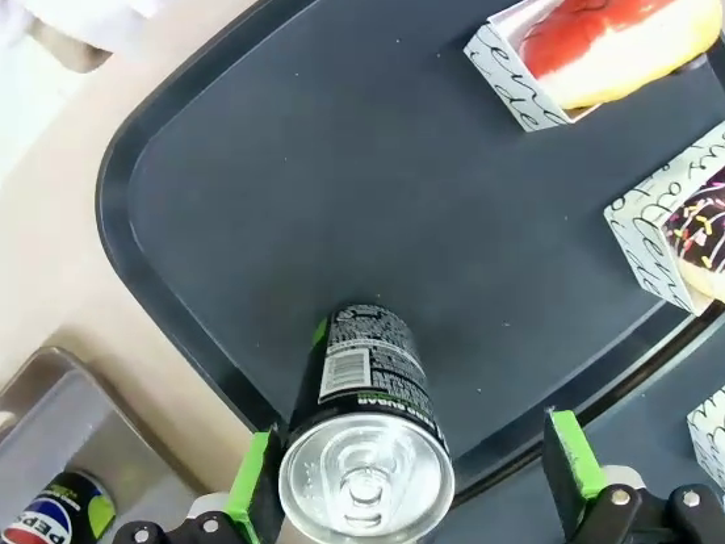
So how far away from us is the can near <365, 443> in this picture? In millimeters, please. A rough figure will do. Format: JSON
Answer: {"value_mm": 120}
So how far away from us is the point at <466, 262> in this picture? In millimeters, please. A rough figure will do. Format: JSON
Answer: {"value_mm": 229}
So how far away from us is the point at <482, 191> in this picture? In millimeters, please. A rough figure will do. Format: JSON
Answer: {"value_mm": 221}
